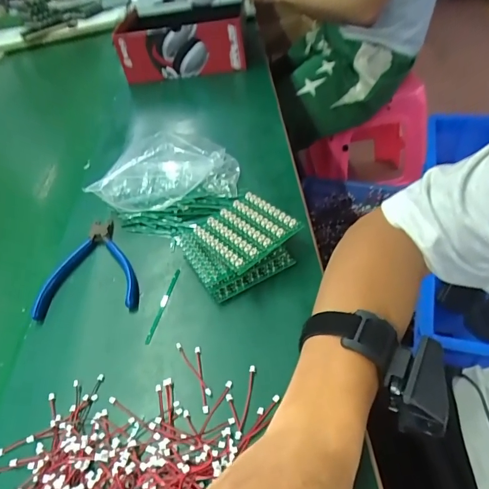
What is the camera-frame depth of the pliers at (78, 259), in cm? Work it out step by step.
Opposite edges: (36, 299), (139, 299)
True span across the line of sight ≈ 11.2 cm
Span in the image = 139 - 36 = 103 px
Focal length ≈ 390 px
Depth = focal length × true span / span in the image = 390 × 11.2 / 103 = 42.4 cm
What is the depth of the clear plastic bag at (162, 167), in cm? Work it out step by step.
Opposite edges: (83, 190), (238, 163)
True span across the line of sight ≈ 19.4 cm
Span in the image = √((238 - 83)² + (190 - 163)²) = 157 px
Depth = focal length × true span / span in the image = 390 × 19.4 / 157 = 48.2 cm
